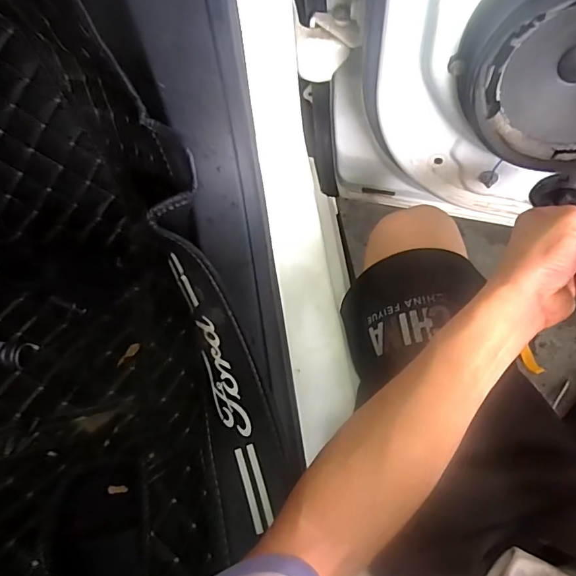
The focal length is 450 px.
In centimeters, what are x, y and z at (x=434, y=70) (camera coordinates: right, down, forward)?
(12.3, -17.6, 38.1)

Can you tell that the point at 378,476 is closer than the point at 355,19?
Yes

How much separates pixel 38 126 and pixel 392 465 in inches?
23.60

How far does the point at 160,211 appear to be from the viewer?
46.9 centimetres

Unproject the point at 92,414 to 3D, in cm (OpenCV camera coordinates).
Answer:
(-21.1, 14.3, 50.3)

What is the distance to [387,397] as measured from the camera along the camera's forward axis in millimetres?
332

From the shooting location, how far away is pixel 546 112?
36.6 centimetres

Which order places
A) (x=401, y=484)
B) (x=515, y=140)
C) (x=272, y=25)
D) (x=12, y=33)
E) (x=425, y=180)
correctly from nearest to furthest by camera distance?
(x=401, y=484)
(x=515, y=140)
(x=272, y=25)
(x=425, y=180)
(x=12, y=33)

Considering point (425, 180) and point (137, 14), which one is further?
point (425, 180)

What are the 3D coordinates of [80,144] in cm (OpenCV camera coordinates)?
(-26.2, -17.9, 63.4)

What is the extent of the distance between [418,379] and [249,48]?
34.2 centimetres

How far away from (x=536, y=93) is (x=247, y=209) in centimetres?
28.6

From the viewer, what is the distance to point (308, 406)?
453mm

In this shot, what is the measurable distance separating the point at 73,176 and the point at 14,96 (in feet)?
0.346

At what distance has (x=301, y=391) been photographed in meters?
0.461

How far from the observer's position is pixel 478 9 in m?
0.336

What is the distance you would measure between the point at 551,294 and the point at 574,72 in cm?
17.1

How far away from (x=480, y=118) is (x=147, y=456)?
0.431m

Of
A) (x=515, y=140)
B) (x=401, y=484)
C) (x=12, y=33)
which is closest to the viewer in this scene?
(x=401, y=484)

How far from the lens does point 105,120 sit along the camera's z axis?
0.606m

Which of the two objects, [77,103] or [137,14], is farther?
[77,103]

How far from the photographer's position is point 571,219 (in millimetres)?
318

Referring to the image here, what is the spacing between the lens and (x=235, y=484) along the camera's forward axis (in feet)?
1.205
